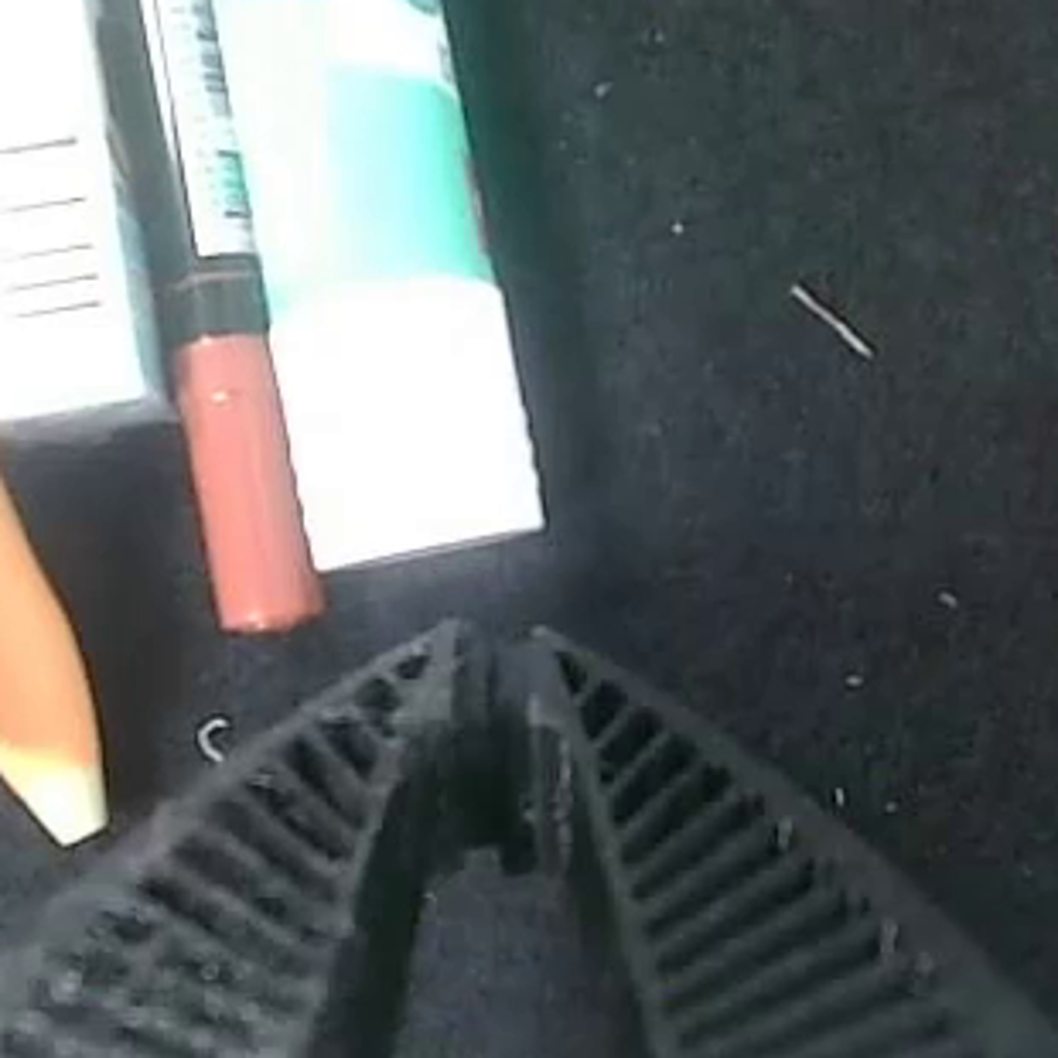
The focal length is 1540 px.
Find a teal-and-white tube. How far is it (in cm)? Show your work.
Position in the image: (390, 315)
Opposite edges: (237, 120), (452, 80)
Span in pixels = sqrt((452 - 237)^2 + (120 - 80)^2) = 219 px
Real span: about 1.9 cm
Distance = focal length * real span / span in pixels = 1540 * 1.9 / 219 = 13.4 cm
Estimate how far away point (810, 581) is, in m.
0.139
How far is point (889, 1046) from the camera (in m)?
0.088
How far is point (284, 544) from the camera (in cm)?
13.1
